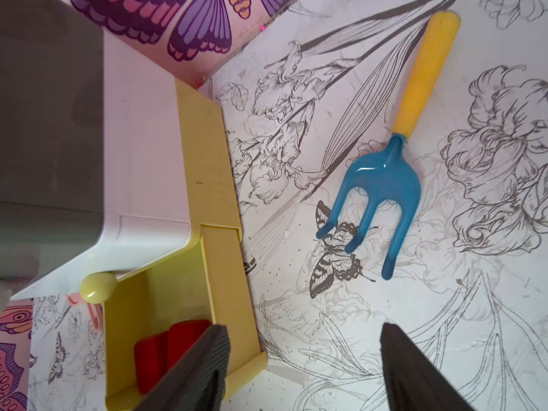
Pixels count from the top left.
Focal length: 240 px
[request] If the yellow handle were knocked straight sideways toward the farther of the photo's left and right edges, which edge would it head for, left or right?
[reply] left
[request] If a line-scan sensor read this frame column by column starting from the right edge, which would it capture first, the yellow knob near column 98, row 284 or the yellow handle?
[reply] the yellow handle
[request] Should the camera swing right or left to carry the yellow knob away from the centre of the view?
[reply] right
